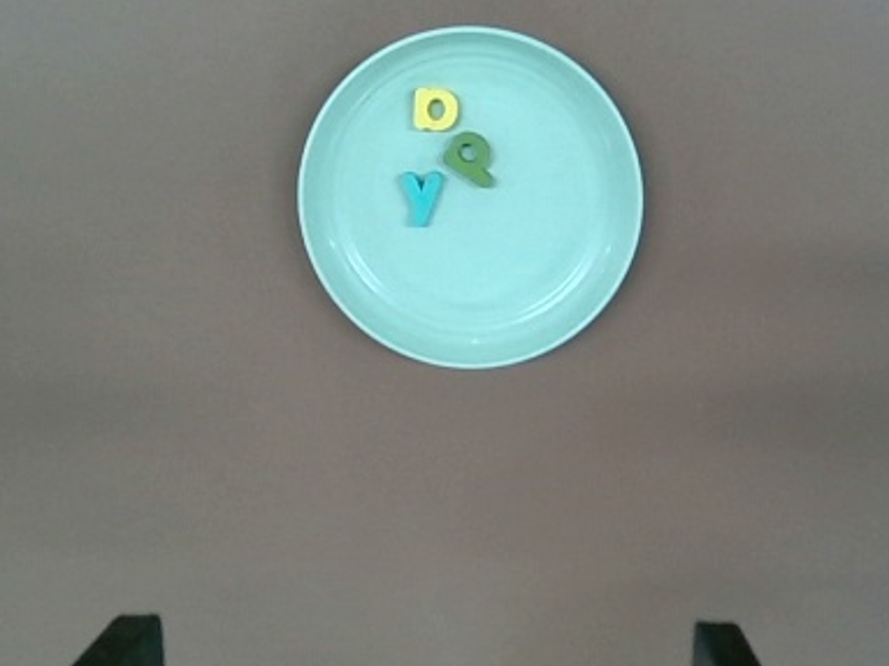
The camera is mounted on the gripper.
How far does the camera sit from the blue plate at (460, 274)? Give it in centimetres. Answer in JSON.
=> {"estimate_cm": 55.3}
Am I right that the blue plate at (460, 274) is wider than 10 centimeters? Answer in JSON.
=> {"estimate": true}
